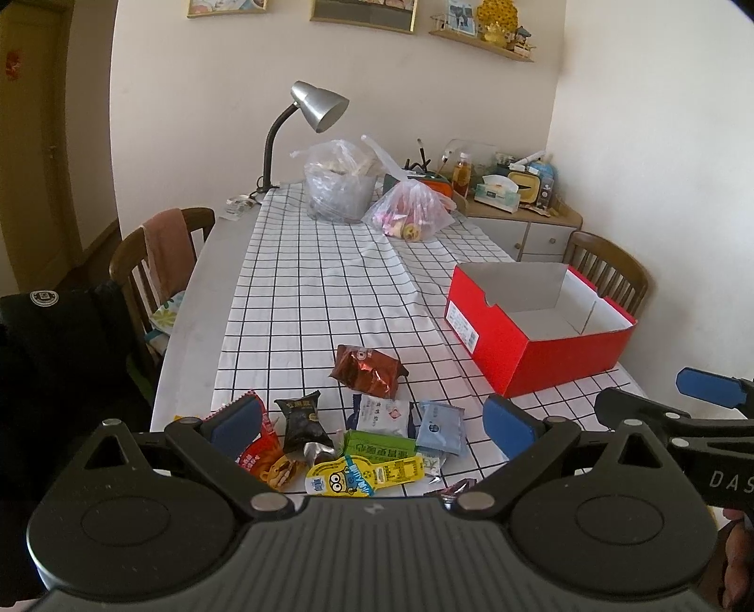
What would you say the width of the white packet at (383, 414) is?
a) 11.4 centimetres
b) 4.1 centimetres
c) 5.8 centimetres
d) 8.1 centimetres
c
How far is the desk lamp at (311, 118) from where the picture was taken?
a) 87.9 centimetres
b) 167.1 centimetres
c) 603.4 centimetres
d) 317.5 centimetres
a
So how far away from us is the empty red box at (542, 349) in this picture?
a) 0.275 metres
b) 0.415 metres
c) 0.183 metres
b
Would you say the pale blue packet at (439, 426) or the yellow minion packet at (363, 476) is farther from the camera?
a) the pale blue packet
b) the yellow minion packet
a
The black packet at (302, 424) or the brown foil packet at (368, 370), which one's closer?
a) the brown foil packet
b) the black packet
b
